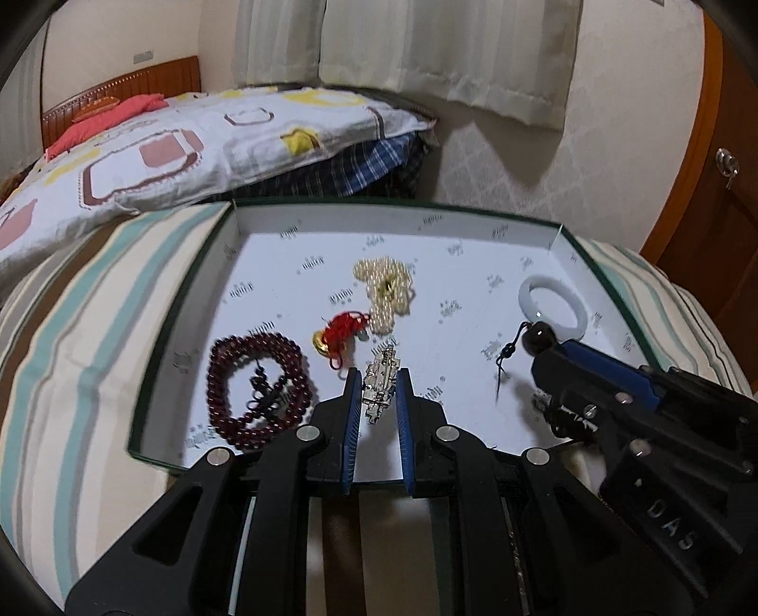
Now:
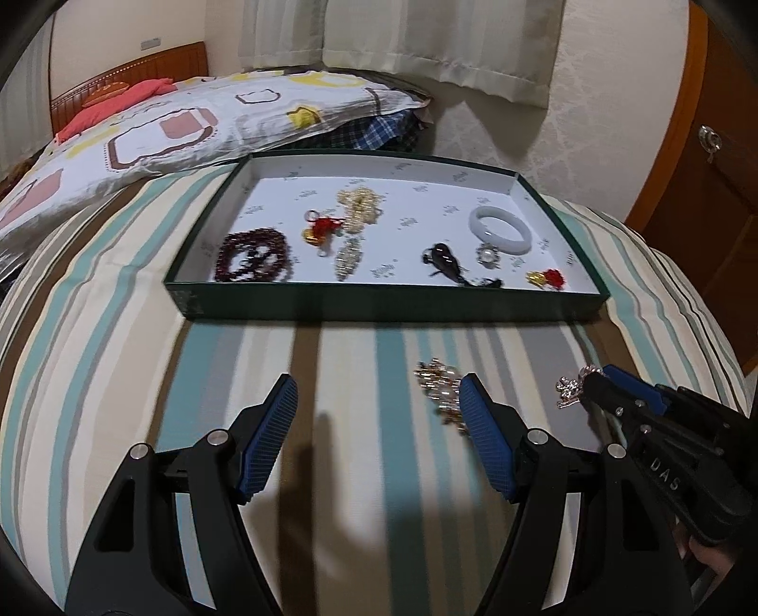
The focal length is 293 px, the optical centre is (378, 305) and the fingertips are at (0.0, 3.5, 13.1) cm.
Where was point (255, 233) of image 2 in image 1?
[253, 342]
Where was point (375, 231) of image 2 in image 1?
[409, 327]
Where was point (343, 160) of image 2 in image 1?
[357, 213]
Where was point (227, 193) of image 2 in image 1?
[208, 262]
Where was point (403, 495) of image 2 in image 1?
out of view
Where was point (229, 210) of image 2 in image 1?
[210, 288]
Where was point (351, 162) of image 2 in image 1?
[367, 215]
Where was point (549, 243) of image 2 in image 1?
[601, 319]
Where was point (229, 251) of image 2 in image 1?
[222, 374]
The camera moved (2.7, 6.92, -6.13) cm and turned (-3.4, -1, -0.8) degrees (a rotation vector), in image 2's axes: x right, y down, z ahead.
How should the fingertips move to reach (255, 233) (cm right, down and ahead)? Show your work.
In image 1: (253, 342)
Lens distortion: too large to triangulate
Estimated depth ≈ 21.9 cm
Right of the camera ≈ -10.1 cm
Down from the camera ≈ -5.9 cm
Offset = (right, down, depth) − fingertips = (-10.1, -5.9, 21.9) − (0.0, 3.5, 13.1) = (-10.1, -9.4, 8.8) cm
Between the fingers? no
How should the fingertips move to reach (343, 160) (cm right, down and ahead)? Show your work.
In image 1: (357, 213)
Lens distortion: too large to triangulate
Estimated depth ≈ 30.0 cm
Right of the camera ≈ -3.9 cm
Down from the camera ≈ -16.4 cm
Offset = (right, down, depth) − fingertips = (-3.9, -16.4, 30.0) − (0.0, 3.5, 13.1) = (-3.9, -19.9, 16.9) cm
Between the fingers? no
